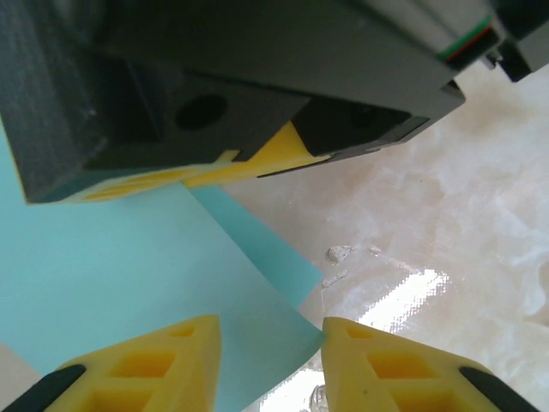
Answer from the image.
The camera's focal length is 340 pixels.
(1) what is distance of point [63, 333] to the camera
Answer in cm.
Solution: About 12.4 centimetres from the camera.
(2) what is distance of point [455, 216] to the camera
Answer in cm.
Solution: About 13.7 centimetres from the camera.
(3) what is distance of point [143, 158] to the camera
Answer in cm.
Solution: About 4.0 centimetres from the camera.
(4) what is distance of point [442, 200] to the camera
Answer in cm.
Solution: About 13.7 centimetres from the camera.
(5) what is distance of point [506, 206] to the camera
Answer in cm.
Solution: About 13.9 centimetres from the camera.
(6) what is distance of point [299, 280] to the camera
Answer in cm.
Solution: About 13.3 centimetres from the camera.
